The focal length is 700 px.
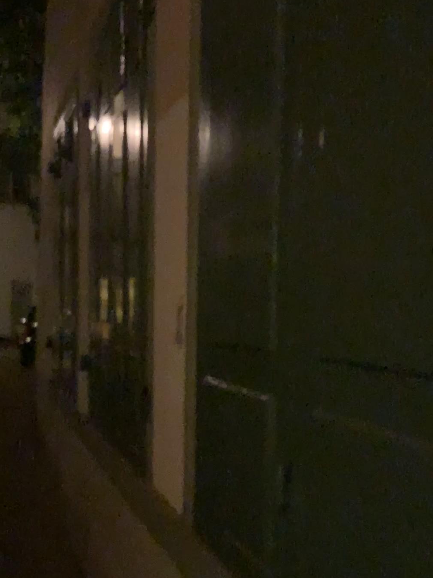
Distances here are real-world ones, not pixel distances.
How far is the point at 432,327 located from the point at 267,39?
88 centimetres

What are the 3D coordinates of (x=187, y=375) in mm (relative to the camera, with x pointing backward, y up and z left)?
(-2170, -271, 92)

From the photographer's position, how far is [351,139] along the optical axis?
122 centimetres

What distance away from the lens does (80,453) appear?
4.35m

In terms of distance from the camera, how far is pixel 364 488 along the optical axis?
114 cm

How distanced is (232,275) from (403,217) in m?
0.75

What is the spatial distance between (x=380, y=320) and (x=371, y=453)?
8.6 inches

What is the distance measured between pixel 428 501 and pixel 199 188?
1.27 meters

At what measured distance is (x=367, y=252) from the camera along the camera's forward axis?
115 centimetres

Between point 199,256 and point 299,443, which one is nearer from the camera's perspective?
point 299,443

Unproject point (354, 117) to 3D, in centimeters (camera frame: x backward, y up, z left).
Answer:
(-121, 29, -24)

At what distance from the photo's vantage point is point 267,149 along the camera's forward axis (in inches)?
62.1

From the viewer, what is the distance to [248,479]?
1.63 m

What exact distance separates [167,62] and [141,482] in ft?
5.18

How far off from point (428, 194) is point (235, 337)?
83 centimetres

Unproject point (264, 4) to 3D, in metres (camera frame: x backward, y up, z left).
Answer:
(-1.61, 0.64, -0.11)

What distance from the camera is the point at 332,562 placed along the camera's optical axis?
48.5 inches

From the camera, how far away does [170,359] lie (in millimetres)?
2301

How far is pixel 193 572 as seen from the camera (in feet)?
6.60
